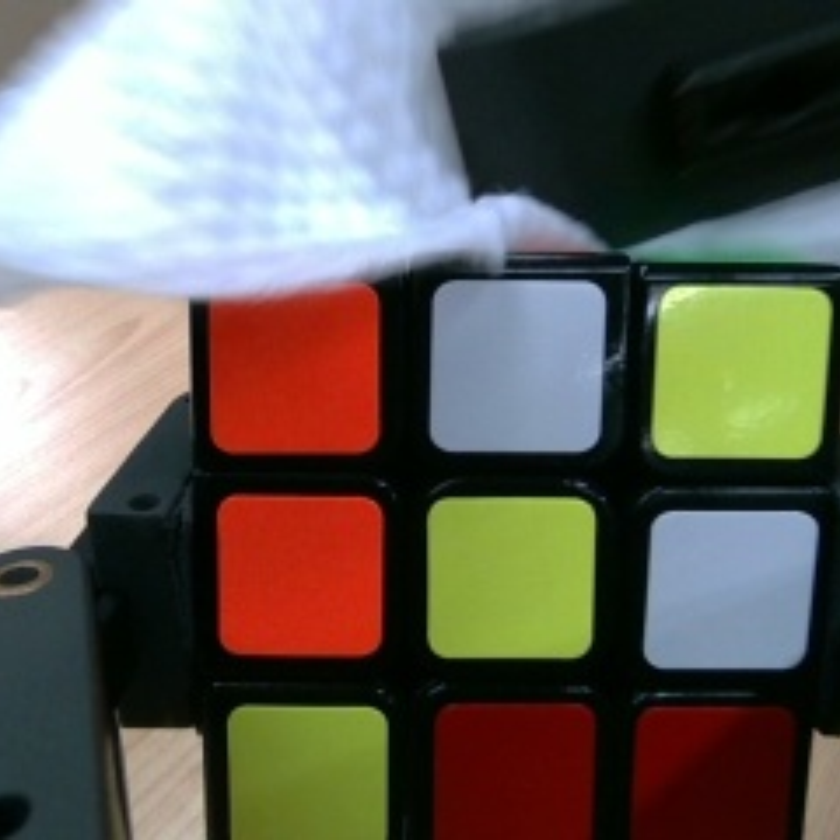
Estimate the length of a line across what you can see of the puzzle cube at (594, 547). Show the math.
Actual size ≈ 6.2 cm
Endpoints: (194, 547), (834, 547)
Size in pixels = 834 − 194 = 640 px
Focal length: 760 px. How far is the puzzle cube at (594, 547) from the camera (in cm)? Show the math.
Distance = focal length × actual size ÷ size in pixels = 760 × 6.2 ÷ 640 = 7.4 cm
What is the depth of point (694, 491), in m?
0.072
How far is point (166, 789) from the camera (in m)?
0.170
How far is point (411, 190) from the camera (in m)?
0.076
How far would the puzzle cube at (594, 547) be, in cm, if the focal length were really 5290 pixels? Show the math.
Distance = focal length × actual size ÷ size in pixels = 5290 × 6.2 ÷ 640 = 51.2 cm
